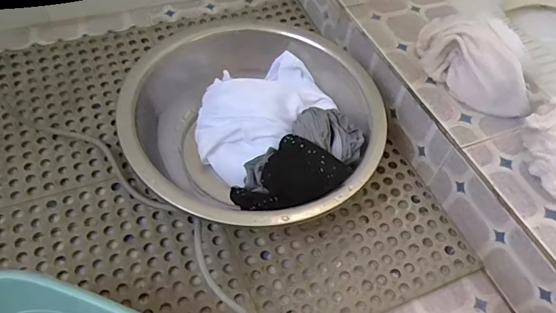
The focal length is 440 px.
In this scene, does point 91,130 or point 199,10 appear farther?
point 199,10

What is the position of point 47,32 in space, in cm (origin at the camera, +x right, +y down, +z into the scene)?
(-39.4, -21.2, 75.0)

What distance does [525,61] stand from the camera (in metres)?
0.567

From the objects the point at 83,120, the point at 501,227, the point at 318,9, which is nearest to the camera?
the point at 501,227

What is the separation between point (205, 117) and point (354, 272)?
0.288 metres

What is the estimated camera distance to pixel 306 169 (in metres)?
0.498

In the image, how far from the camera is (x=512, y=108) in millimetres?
551

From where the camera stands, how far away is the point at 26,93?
26.26 inches

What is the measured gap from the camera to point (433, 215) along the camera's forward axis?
0.592 meters

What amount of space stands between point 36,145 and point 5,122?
0.217 feet

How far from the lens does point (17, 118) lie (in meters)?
0.633

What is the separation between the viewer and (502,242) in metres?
0.518

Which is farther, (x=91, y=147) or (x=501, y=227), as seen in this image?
(x=91, y=147)

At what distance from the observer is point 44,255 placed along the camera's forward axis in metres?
0.522

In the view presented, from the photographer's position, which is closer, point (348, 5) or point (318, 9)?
point (348, 5)

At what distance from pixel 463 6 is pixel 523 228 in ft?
1.470

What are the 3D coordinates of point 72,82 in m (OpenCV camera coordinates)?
(-0.321, -0.116, 0.688)

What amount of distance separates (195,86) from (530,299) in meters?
0.540

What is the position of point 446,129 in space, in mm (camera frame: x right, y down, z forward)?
(214, -35, 559)

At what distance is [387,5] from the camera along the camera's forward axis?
72.1cm

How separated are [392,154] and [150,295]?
0.385m

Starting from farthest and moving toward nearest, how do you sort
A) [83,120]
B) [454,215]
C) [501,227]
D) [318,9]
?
[318,9] → [83,120] → [454,215] → [501,227]

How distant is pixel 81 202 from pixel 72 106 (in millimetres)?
172
